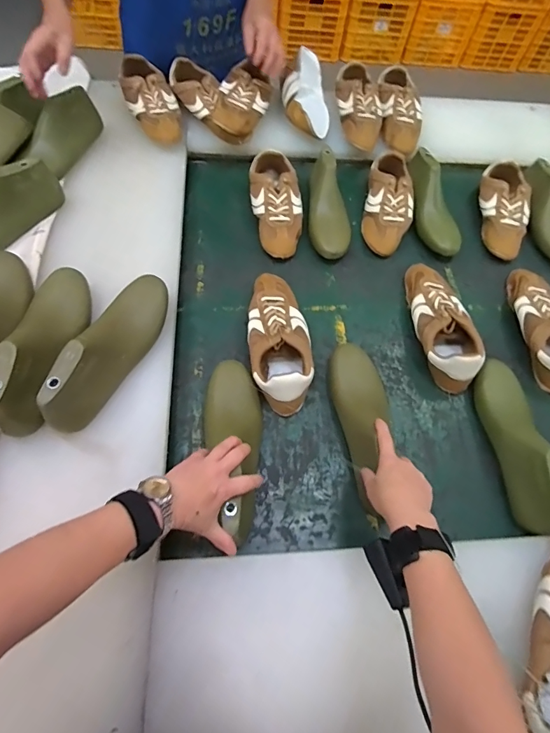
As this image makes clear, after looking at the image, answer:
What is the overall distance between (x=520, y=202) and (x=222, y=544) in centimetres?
91.9

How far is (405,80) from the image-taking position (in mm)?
975

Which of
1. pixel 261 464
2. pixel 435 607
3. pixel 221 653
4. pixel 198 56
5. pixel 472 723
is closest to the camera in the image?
pixel 472 723

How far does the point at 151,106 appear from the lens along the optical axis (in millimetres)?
887

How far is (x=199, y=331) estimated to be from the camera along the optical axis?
744 mm

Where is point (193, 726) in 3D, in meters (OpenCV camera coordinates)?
(-0.088, 0.386, 0.461)

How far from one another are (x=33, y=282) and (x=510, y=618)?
0.84 metres

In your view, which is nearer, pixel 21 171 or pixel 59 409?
pixel 59 409

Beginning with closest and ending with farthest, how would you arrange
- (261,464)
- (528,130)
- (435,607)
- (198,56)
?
1. (435,607)
2. (261,464)
3. (198,56)
4. (528,130)

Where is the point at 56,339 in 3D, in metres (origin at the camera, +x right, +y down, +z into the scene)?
(-0.328, -0.042, 0.612)

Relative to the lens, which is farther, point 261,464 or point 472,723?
point 261,464

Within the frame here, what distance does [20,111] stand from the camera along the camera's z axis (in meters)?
0.76

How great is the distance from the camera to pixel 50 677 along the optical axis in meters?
0.44

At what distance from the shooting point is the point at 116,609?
0.49 metres

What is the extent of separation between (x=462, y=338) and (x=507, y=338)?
0.394ft

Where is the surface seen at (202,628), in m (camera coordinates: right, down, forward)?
(-0.087, 0.314, 0.507)

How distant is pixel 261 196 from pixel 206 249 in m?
0.16

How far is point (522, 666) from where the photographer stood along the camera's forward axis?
47.7 cm

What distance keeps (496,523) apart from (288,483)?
12.48 inches

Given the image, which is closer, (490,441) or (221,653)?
(221,653)

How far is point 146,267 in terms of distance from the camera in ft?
2.45

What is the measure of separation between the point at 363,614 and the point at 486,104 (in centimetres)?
129.8

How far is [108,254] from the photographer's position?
743 mm
